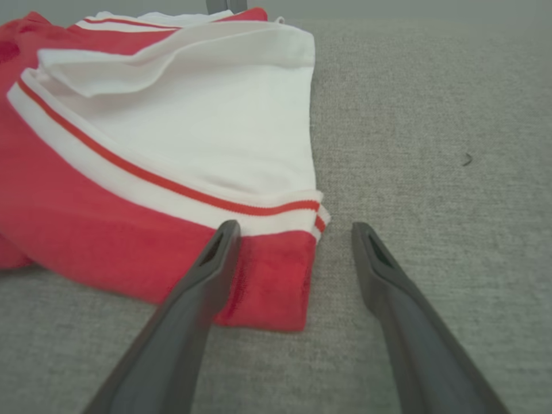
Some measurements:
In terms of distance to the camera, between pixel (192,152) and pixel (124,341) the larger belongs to pixel (192,152).
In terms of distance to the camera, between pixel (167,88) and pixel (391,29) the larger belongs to pixel (391,29).
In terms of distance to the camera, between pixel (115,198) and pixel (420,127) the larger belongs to pixel (420,127).
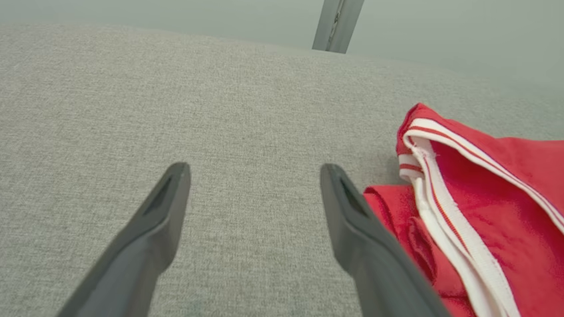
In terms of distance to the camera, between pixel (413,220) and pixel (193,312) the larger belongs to pixel (413,220).
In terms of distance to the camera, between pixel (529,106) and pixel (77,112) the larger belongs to pixel (529,106).
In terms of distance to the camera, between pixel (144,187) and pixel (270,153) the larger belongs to pixel (270,153).
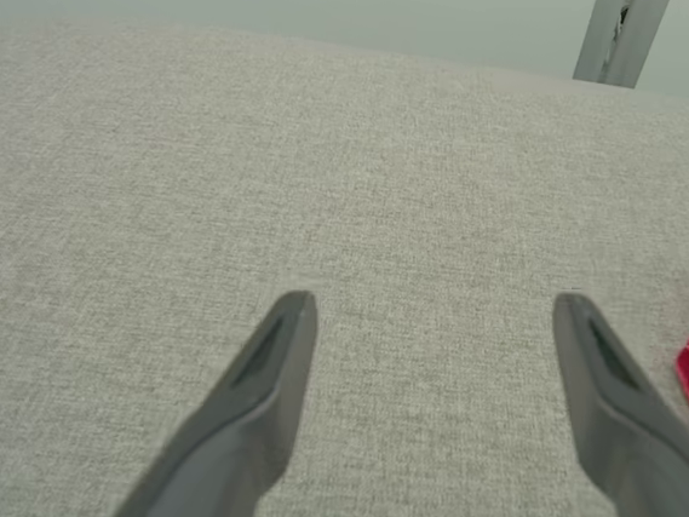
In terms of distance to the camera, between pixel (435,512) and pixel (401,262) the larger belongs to pixel (401,262).
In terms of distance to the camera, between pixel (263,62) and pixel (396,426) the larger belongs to pixel (263,62).
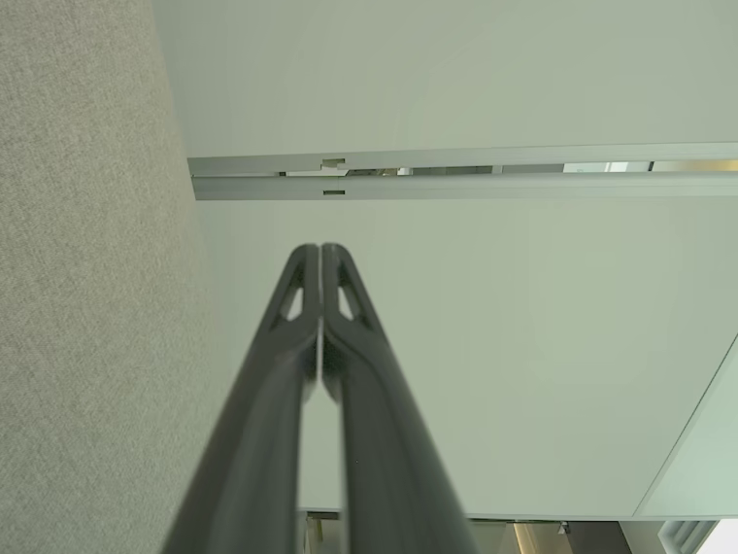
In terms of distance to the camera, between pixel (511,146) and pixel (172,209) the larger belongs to pixel (511,146).
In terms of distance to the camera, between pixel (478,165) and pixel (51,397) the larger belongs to pixel (478,165).
